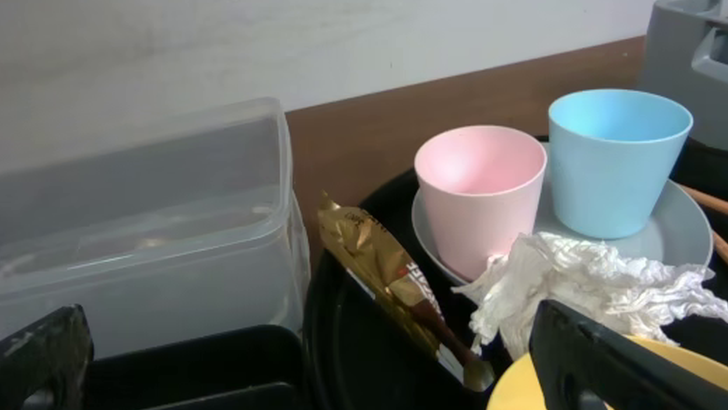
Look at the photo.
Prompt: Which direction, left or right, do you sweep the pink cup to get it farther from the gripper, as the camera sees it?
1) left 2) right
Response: 2) right

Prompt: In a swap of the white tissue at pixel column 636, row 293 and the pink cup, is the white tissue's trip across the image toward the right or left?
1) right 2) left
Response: 2) left

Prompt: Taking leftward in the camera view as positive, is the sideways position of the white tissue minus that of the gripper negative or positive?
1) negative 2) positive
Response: 1) negative

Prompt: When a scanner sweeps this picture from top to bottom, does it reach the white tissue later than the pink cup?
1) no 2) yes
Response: 2) yes

